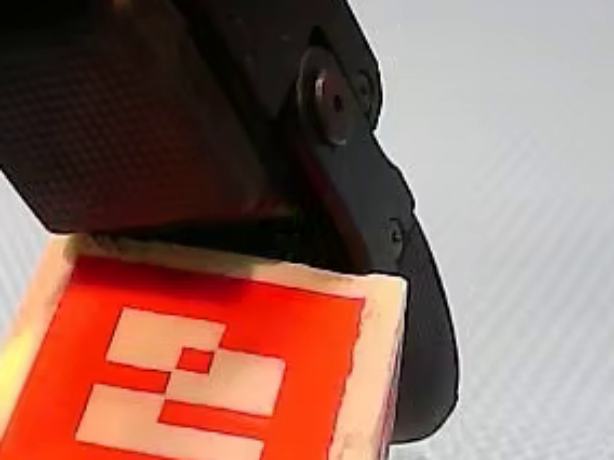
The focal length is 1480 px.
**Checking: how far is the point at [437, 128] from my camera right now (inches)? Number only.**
20.2

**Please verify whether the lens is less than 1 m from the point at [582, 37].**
yes

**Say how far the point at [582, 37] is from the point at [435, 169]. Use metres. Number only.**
0.138

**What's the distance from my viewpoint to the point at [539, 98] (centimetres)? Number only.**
53.3

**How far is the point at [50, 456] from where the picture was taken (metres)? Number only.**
0.117

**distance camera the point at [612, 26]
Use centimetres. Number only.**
59.5

